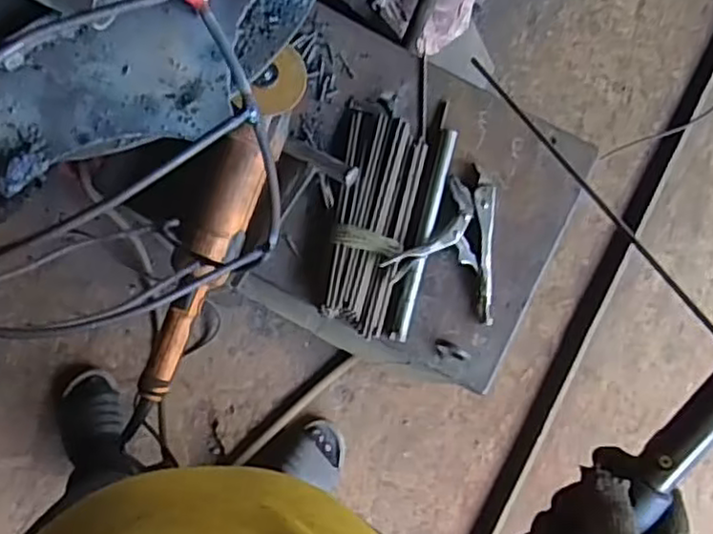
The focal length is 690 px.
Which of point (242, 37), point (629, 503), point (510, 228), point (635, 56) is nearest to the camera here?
point (629, 503)

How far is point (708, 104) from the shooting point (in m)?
1.382

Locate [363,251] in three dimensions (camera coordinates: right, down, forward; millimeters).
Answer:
(7, -17, 745)

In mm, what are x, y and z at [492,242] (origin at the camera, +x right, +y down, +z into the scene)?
(152, -27, 774)

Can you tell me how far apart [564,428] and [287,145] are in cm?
84.9

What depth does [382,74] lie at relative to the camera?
0.807 m

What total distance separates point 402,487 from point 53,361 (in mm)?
658

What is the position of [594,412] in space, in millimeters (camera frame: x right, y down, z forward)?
(450, 276, 1320)

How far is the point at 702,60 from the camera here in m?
1.406

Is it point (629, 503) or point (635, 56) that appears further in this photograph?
point (635, 56)

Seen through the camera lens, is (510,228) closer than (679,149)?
Yes

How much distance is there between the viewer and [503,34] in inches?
54.79

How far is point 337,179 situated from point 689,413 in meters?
0.450

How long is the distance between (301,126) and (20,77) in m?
0.390

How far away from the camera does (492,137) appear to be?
2.634 ft

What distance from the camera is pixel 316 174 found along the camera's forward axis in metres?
0.764

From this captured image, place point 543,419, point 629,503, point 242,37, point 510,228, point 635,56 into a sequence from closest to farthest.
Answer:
point 629,503 < point 242,37 < point 510,228 < point 543,419 < point 635,56

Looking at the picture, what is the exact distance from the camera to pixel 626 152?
4.512 feet

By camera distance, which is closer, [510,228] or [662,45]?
[510,228]

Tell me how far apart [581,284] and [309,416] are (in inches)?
22.61

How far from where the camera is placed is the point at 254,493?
1.064 feet

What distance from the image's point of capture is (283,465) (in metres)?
1.201

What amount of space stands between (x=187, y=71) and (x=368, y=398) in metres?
0.904
